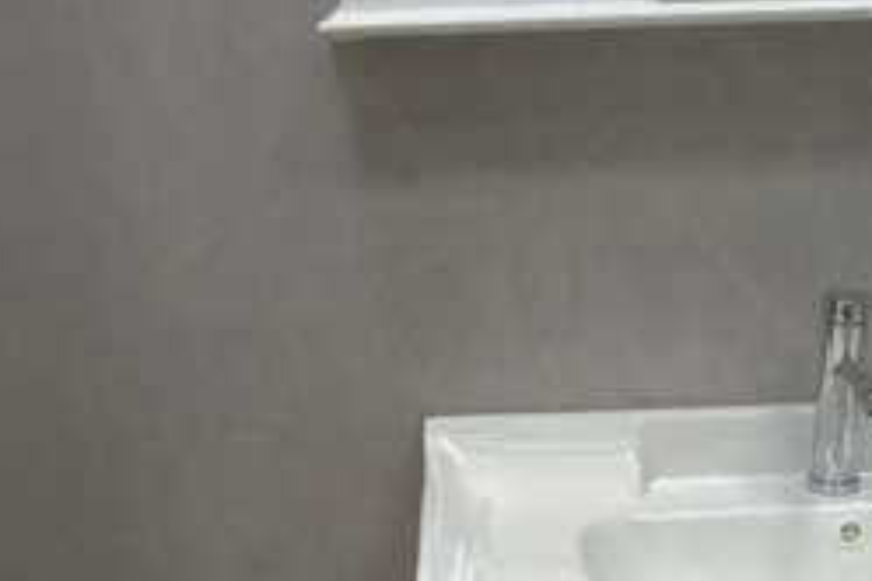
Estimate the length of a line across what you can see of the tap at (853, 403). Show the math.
Real size ≈ 19.0 cm
Edges: (846, 493), (863, 295)
Apparent size = √((863 - 846)² + (493 - 295)²) = 199 px
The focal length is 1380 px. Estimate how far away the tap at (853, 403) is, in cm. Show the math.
Distance = focal length · real size / apparent size = 1380 · 19.0 / 199 = 131.8 cm
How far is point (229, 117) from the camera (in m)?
1.31
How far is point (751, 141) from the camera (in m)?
1.31
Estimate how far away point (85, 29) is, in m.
1.29
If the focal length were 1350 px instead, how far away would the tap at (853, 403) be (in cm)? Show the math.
Distance = focal length · real size / apparent size = 1350 · 19.0 / 199 = 128.9 cm
